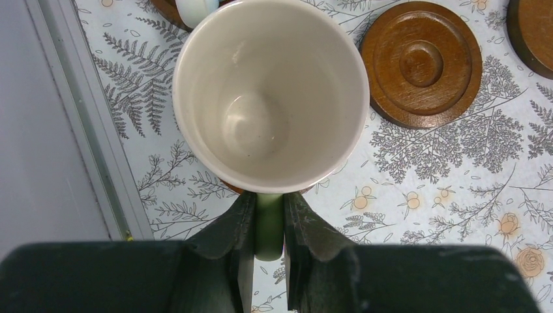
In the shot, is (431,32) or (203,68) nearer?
(203,68)

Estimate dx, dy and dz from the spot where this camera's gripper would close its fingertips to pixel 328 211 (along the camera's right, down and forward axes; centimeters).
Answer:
(4.5, 2.5, 8.6)

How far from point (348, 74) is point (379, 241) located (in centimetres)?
16.7

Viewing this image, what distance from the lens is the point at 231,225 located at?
0.090 metres

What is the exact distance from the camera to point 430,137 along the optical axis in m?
0.246

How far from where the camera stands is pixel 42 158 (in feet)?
0.684

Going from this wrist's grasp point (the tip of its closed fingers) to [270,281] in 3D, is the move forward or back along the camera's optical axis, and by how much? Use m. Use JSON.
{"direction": "forward", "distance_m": 0.080}

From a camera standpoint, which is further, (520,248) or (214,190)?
(520,248)

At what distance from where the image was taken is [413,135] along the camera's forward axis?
0.245 m

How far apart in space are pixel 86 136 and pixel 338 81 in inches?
8.42

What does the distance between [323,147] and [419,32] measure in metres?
0.183

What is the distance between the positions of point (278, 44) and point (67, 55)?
199mm

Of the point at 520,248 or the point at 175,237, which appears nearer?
the point at 175,237

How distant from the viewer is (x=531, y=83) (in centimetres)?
25.7

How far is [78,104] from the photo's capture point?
229 millimetres

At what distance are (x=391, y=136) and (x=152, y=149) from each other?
0.201 metres

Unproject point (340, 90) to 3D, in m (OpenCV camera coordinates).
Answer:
(0.029, -0.031, 0.128)

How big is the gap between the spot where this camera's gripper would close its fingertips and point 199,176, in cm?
9.9

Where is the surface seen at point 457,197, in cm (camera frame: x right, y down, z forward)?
(15.9, 3.4, 24.6)

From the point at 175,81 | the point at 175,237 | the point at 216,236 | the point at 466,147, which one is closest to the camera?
the point at 216,236

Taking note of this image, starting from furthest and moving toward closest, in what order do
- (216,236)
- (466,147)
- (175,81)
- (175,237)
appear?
(466,147), (175,237), (175,81), (216,236)

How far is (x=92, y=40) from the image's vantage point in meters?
0.223

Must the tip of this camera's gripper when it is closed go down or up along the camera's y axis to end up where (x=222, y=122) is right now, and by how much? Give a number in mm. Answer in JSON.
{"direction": "up", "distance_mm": 39}

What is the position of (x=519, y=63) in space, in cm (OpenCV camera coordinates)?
(22.4, -8.9, 25.7)

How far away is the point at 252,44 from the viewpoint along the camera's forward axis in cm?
13.0

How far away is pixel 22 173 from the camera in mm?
189

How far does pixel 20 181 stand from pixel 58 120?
0.067 m
